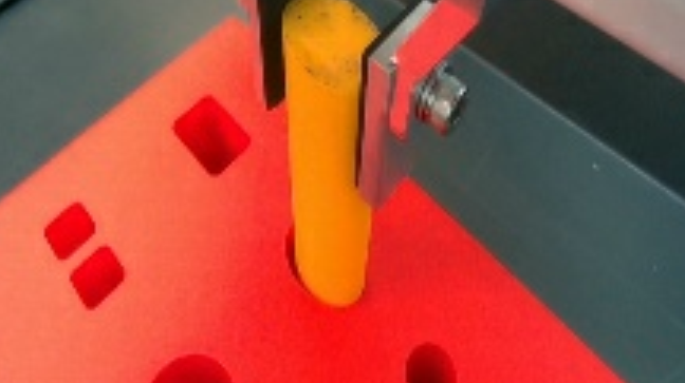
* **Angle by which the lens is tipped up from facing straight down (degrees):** 38
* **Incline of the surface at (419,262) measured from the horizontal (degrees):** 0
